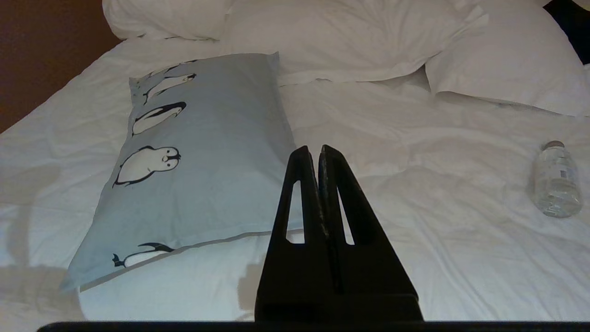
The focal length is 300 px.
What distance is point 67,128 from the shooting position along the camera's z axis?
28.00 inches

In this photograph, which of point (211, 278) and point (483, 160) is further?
point (483, 160)

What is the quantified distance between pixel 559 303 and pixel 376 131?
445 mm

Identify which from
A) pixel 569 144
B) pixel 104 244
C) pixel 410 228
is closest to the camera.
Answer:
pixel 104 244

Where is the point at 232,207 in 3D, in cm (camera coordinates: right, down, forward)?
(-9.0, 5.4, 41.5)

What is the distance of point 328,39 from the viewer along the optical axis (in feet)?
2.785

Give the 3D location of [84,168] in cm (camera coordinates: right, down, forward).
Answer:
(-44.1, -0.2, 61.6)

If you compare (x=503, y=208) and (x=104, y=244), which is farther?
(x=503, y=208)

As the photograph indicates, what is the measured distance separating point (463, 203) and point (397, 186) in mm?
123

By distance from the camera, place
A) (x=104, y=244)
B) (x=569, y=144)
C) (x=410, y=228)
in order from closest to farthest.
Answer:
(x=104, y=244)
(x=410, y=228)
(x=569, y=144)

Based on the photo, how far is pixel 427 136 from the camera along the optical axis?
705mm

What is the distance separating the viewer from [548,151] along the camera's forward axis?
2.121ft

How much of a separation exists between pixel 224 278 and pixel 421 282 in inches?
11.73

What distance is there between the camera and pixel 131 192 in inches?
16.63

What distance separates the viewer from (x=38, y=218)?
1.733ft

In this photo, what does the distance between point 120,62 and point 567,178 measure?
1.206 meters

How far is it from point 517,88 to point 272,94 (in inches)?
25.27

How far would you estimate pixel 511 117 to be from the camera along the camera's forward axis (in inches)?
30.03

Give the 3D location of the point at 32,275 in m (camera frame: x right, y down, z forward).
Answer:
(-0.413, 0.167, 0.465)

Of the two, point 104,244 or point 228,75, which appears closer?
point 104,244

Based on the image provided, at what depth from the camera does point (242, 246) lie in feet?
1.596

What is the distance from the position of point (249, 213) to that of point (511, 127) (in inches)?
27.30

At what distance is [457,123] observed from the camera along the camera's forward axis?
737 millimetres
